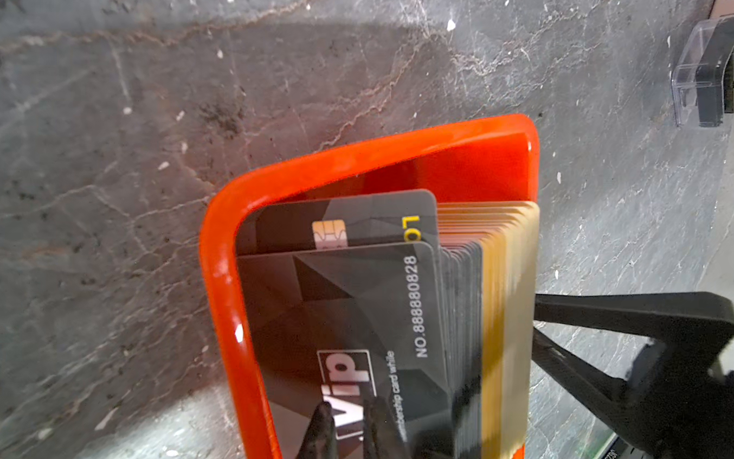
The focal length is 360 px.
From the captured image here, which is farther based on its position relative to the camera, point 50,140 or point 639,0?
point 639,0

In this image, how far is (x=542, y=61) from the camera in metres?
0.17

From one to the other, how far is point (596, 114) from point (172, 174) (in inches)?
8.93

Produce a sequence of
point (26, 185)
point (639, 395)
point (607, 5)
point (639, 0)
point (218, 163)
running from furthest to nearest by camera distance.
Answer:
point (639, 0) > point (607, 5) > point (639, 395) > point (218, 163) > point (26, 185)

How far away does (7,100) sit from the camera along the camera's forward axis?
0.219 feet

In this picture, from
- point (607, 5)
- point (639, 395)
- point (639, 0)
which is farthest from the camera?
point (639, 0)

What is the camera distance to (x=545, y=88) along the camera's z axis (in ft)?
0.58

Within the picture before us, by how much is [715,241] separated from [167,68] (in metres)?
0.64

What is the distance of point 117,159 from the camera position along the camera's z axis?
0.261 ft

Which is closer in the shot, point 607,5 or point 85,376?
point 85,376

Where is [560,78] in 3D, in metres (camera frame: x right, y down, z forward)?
(0.097, -0.071, 0.185)

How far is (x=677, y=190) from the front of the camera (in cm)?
34.1

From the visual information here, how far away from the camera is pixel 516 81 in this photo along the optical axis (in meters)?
0.16

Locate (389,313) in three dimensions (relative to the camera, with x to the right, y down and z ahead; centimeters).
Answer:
(0.5, 1.9, 8.9)

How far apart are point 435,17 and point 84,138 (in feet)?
0.37

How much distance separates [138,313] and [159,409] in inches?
1.06

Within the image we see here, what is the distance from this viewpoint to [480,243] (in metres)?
0.10

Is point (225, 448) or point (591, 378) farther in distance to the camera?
point (591, 378)

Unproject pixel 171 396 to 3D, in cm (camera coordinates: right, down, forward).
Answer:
(-5.3, 4.2, 9.8)

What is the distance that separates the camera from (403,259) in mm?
85

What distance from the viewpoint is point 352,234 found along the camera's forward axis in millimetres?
87

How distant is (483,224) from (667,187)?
0.31 metres

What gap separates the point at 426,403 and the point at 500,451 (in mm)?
47
